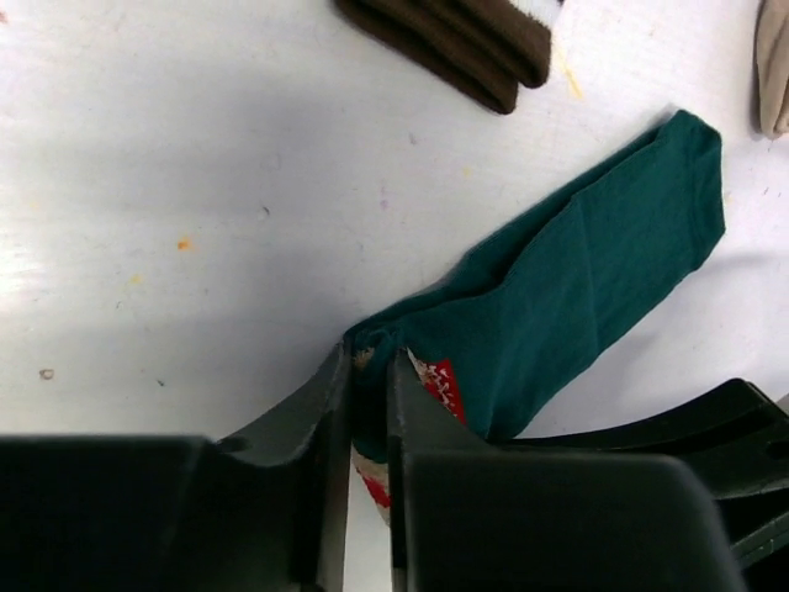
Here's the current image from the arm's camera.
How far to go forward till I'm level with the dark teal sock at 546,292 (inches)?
1.6 in.
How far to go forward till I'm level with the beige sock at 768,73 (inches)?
5.8 in.
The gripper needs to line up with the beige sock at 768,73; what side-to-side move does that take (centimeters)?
Right by 18.1 cm.
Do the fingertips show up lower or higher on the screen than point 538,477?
Higher.
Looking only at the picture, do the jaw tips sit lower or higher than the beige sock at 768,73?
Lower.
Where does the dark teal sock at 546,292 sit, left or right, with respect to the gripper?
Right.
